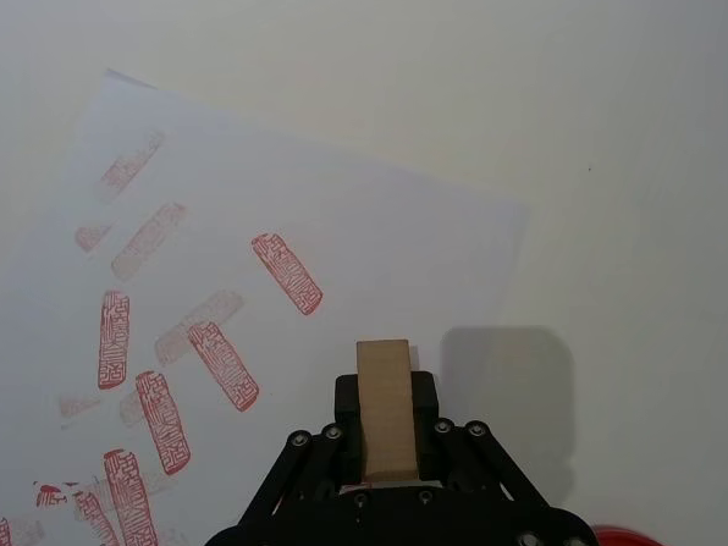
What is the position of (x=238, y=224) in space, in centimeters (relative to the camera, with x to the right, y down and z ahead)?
(-5.4, -2.1, 20.9)

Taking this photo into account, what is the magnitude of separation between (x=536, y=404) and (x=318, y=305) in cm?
9.3

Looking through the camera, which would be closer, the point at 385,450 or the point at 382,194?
the point at 385,450

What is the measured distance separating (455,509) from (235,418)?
0.350ft

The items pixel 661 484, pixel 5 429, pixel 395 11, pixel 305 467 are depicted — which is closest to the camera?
pixel 305 467

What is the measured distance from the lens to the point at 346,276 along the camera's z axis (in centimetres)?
20.0

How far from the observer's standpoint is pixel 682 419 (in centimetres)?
17.7

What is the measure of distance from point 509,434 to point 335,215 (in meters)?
0.112

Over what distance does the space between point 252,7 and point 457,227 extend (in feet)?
0.493

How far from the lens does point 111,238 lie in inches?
8.37

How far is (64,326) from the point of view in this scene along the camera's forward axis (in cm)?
20.5

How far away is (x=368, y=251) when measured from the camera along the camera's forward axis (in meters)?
0.202

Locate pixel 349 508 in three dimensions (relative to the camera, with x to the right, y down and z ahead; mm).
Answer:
(-3, 55, 113)

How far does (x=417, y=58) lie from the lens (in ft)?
0.724

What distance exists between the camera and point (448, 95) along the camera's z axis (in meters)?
0.215

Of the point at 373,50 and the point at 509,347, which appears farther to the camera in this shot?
the point at 373,50

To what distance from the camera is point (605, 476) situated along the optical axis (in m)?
0.175

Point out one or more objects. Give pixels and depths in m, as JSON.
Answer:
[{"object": "stamp", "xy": [385, 390], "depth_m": 0.159}]
